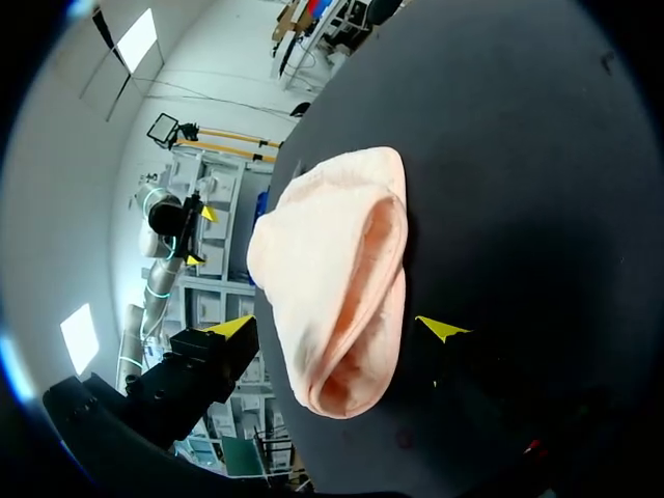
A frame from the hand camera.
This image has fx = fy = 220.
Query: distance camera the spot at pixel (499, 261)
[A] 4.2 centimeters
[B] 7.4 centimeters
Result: B
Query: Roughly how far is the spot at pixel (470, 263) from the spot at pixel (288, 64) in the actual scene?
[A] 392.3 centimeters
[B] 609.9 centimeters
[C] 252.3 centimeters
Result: C
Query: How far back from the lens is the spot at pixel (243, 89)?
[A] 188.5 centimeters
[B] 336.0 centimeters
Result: A
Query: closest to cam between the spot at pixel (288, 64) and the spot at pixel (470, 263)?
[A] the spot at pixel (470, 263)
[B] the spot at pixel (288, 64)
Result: A
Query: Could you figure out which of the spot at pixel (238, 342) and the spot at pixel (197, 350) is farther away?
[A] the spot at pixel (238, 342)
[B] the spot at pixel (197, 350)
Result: A
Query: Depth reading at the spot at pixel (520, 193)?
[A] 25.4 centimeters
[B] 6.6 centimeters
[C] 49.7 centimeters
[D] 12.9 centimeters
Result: B
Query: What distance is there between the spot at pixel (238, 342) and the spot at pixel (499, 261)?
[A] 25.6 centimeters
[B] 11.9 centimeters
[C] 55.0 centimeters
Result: B
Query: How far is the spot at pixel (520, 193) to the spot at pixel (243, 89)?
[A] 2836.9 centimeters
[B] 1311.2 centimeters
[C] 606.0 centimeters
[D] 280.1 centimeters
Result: D
